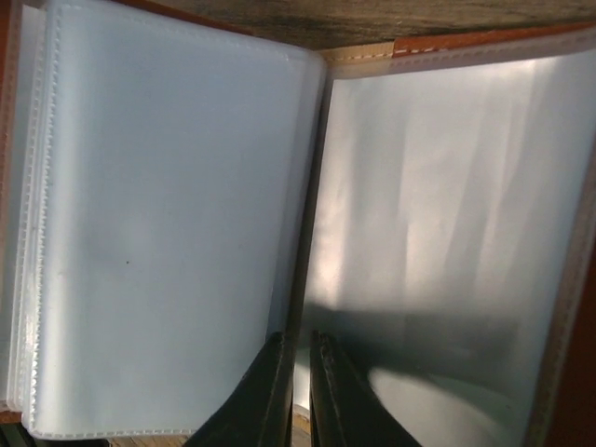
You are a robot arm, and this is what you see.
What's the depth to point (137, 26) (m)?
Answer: 0.073
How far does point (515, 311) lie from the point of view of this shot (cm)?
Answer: 7.1
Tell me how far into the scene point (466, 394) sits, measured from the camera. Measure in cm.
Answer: 7.7
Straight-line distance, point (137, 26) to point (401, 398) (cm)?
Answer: 10.0
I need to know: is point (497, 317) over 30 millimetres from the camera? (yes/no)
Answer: yes
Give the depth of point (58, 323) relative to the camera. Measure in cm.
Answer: 8.0
